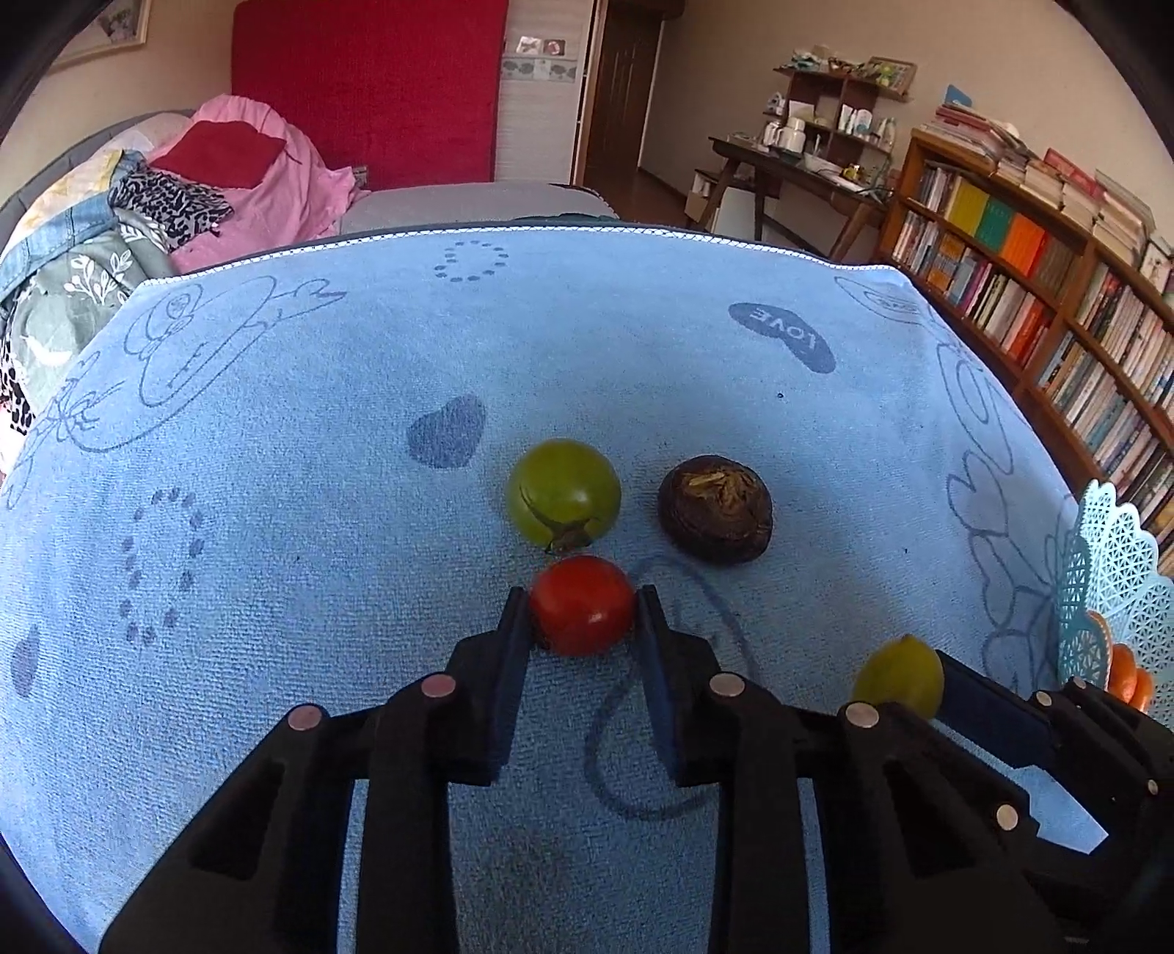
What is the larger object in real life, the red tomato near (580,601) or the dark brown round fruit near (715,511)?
The dark brown round fruit
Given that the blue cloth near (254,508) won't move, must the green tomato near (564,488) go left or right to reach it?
Left
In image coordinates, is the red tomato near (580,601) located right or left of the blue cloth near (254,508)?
Right
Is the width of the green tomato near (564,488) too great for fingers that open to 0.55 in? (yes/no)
Yes
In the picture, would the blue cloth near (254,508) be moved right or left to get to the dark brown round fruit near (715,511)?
Right
